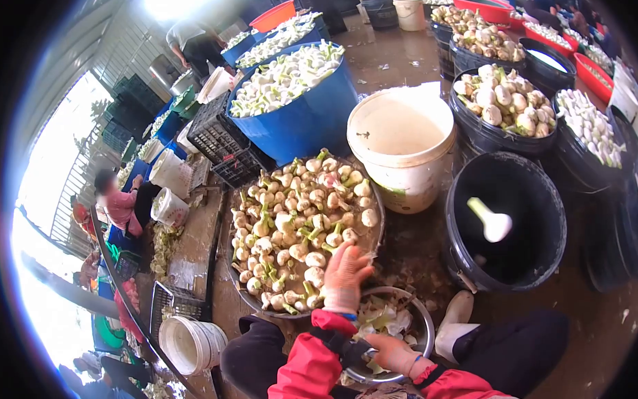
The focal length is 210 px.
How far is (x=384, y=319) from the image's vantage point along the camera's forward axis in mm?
509

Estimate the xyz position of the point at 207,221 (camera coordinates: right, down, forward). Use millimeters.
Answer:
(-764, 142, 1308)

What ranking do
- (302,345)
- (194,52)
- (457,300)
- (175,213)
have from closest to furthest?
(302,345), (457,300), (175,213), (194,52)

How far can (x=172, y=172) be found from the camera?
147.1 cm

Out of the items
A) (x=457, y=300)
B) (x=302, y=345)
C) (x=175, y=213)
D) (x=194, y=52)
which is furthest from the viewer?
(x=194, y=52)

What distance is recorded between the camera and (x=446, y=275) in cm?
60.4

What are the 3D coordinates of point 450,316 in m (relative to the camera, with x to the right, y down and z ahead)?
(0.385, 0.354, 0.476)

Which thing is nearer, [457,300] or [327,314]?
[327,314]

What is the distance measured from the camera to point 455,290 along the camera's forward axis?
1.858 feet

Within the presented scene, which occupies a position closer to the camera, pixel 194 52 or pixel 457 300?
pixel 457 300

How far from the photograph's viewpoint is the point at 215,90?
1.196m

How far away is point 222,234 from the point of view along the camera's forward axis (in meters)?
1.209

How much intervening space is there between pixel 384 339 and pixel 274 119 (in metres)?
0.803

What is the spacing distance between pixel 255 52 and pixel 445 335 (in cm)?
178.1

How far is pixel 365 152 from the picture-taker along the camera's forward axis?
0.548 meters

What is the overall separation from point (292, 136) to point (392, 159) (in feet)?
1.856

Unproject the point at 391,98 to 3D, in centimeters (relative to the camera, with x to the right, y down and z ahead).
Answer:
(23.6, -33.9, 62.3)

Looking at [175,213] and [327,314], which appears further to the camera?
[175,213]

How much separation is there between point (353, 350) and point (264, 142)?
85.9 centimetres

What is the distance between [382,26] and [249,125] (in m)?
2.203

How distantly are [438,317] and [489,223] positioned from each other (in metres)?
0.438

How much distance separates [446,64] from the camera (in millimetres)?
929

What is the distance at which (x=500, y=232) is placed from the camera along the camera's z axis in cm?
26.5
